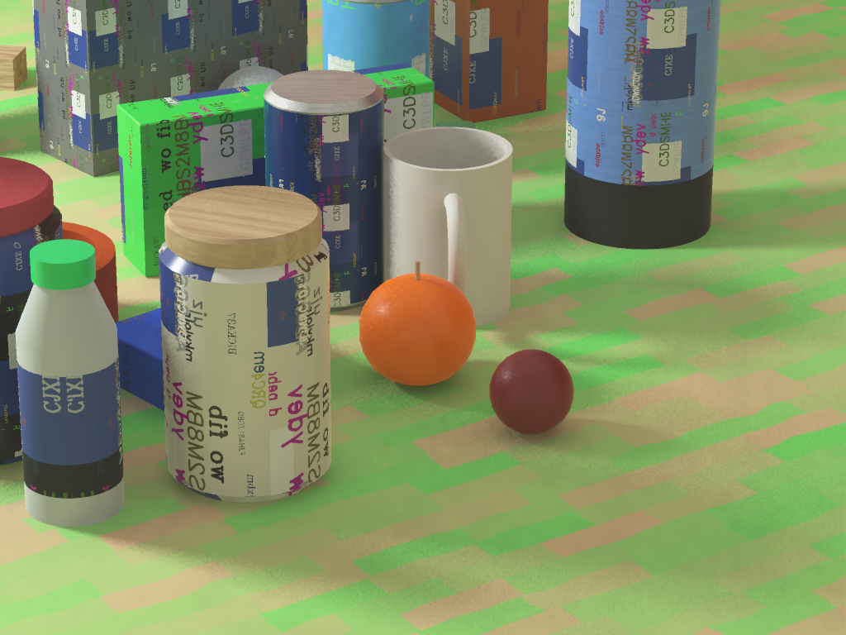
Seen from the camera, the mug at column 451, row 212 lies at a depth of 5.0 feet.
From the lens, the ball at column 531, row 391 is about 4.7 feet away.
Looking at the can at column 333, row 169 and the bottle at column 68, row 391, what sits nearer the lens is the bottle.
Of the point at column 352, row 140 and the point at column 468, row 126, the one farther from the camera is the point at column 468, row 126.
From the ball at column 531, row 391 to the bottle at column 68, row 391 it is 0.8 feet.
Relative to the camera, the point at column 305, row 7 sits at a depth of 6.1 feet.
